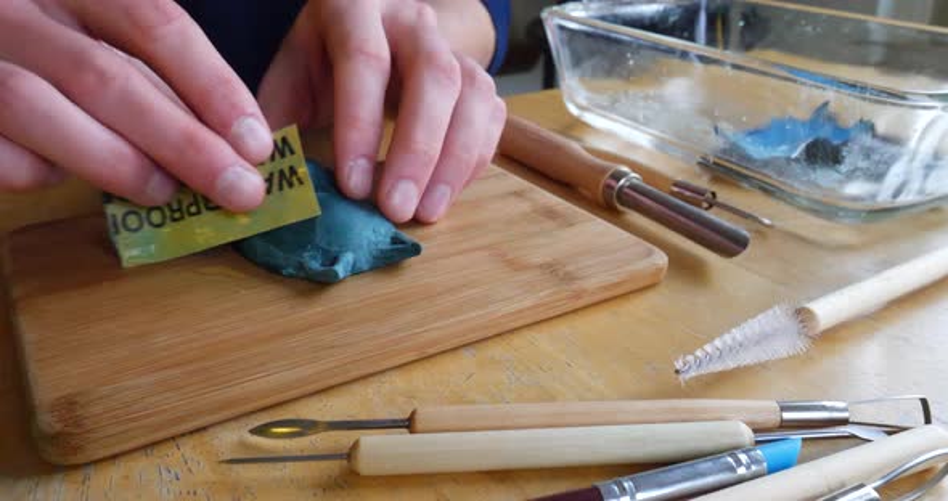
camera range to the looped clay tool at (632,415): 313 mm
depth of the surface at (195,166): 371 mm
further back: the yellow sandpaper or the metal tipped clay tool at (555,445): the yellow sandpaper
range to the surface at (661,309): 383 mm
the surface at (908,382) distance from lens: 344 mm
